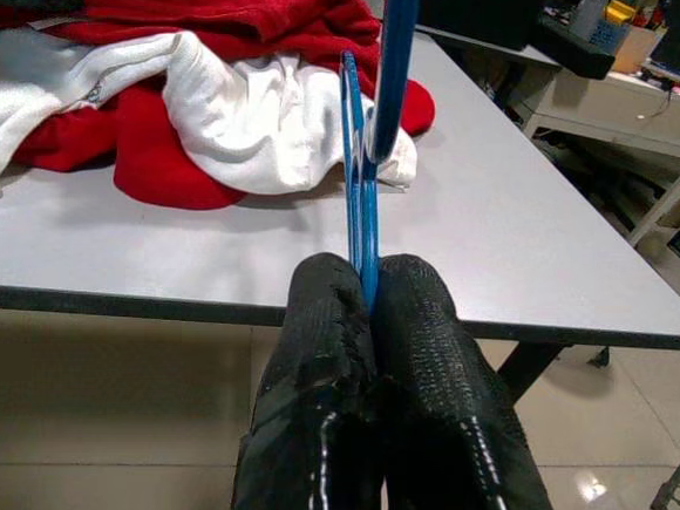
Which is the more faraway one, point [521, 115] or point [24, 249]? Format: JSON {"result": "point [521, 115]"}
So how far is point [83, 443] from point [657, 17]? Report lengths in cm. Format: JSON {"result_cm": 145.3}
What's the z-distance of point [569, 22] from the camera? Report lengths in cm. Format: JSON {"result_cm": 105.3}
